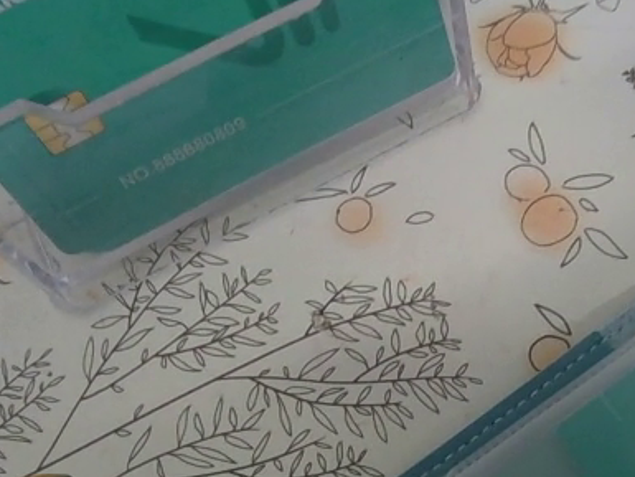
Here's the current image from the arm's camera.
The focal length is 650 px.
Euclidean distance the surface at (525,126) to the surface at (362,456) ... 3.2 inches
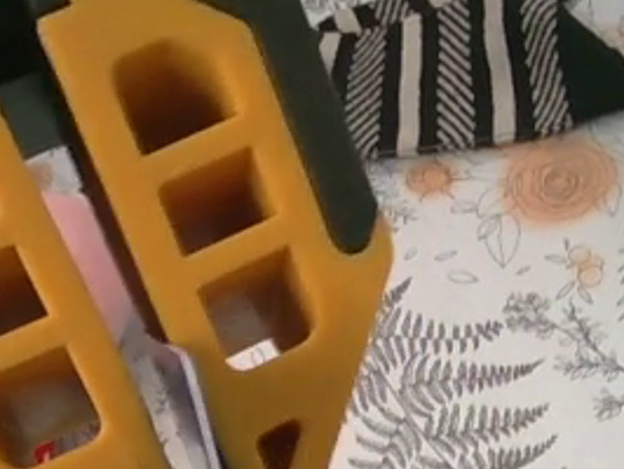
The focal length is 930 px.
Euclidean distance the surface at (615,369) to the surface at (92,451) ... 11.2 inches
